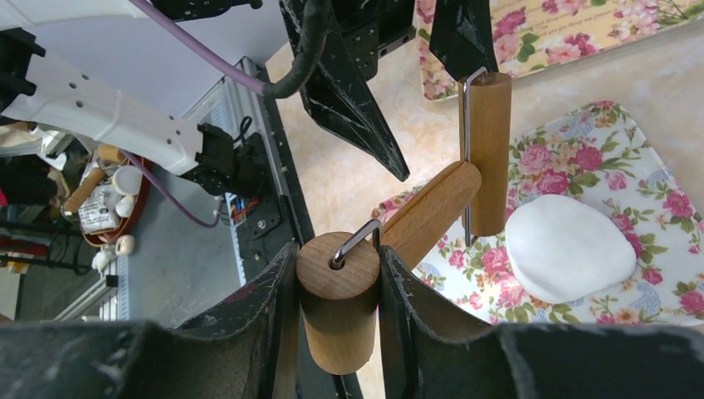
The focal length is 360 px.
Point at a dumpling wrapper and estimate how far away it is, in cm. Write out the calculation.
Location: (570, 251)
Edge pixels: (548, 195), (586, 294)
Span in pixels = sqrt((586 - 548)**2 + (294 - 195)**2) = 106 px
Physical span ~ 10.1 cm
Depth = focal length * physical span / span in pixels = 360 * 10.1 / 106 = 34.3 cm
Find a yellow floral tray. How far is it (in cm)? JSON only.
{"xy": [550, 32], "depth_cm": 41.2}
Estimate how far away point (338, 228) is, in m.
0.518
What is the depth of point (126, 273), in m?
0.803
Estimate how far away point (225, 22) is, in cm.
69.2
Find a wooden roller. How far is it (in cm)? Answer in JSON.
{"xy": [490, 89], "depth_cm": 20.6}
